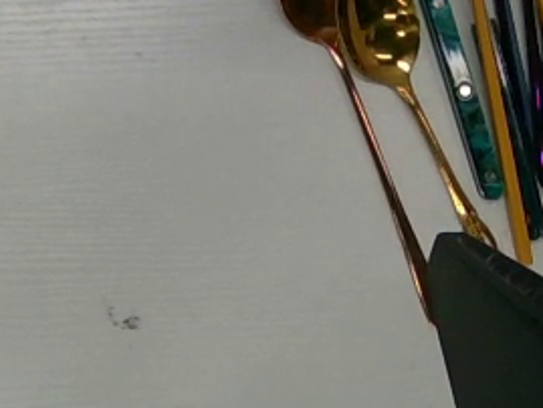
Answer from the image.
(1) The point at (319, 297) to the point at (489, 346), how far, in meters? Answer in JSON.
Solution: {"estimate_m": 0.277}
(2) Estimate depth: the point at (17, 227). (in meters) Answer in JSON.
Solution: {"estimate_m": 0.372}
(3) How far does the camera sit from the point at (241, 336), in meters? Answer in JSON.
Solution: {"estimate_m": 0.390}
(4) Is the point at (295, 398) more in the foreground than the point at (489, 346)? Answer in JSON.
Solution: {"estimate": false}
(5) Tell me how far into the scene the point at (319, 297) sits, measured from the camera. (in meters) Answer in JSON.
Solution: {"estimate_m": 0.396}
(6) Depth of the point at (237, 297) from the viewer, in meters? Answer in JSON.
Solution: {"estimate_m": 0.390}
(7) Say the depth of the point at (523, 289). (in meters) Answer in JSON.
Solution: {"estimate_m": 0.112}
